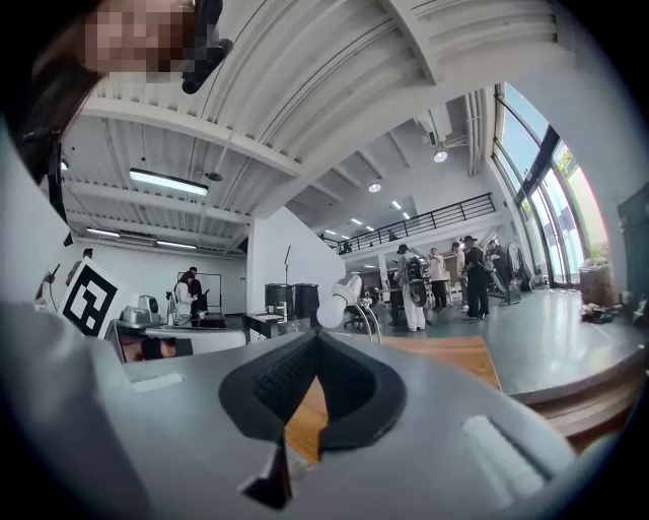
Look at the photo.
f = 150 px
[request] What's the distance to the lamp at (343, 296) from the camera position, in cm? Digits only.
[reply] 30.6
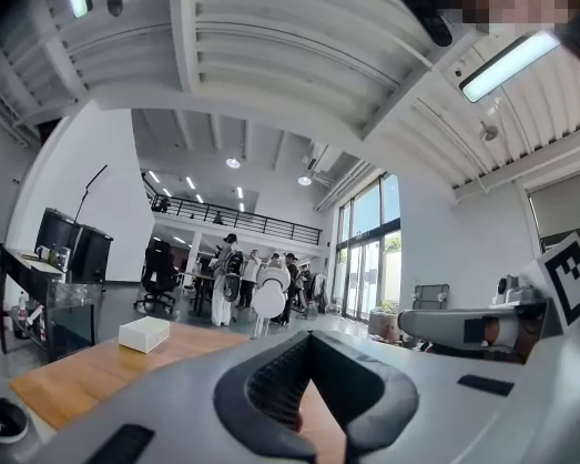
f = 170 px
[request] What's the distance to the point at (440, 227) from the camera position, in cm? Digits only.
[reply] 225.0
